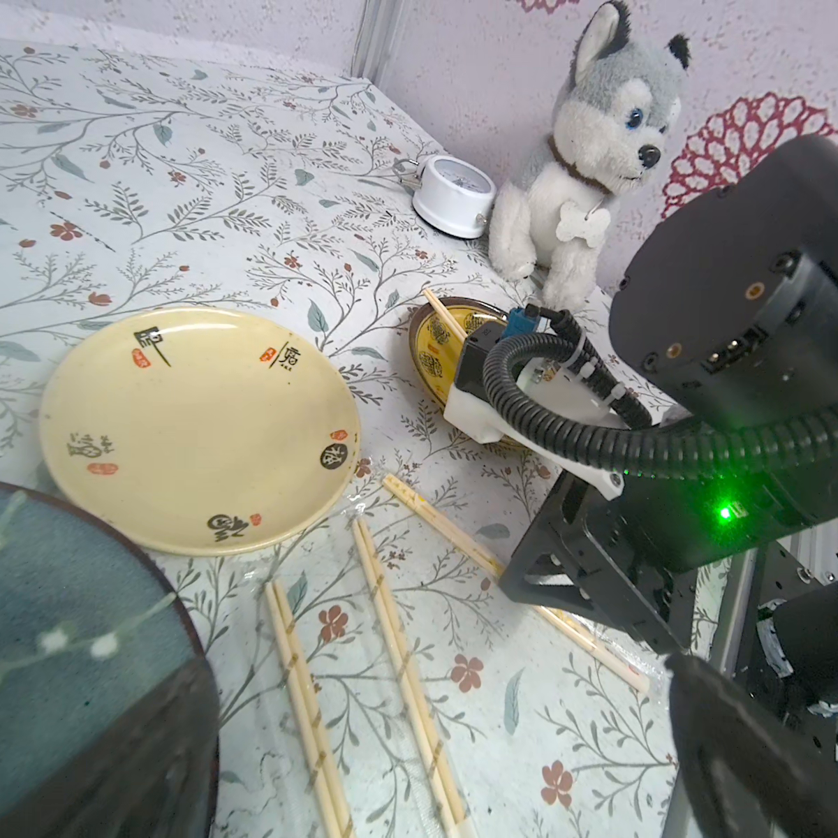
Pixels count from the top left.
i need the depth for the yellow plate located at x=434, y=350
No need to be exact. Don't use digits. Thirty-eight centimetres
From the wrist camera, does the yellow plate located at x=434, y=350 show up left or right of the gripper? Left
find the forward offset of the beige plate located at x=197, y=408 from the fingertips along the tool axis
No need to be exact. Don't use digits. Seventeen centimetres
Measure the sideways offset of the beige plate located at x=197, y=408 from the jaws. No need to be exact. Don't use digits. Left by fourteen centimetres
